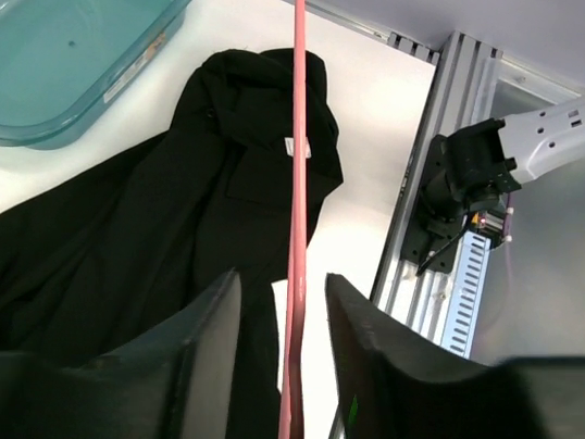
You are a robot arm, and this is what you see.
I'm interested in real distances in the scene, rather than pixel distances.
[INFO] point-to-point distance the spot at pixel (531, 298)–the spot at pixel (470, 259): 0.099 m.
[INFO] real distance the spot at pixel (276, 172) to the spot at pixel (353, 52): 0.267 m.
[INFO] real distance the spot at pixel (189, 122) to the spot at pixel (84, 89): 0.155 m.
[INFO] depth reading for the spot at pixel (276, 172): 0.507 m.
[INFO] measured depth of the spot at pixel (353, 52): 0.648 m.
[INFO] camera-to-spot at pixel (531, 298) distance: 0.566 m.
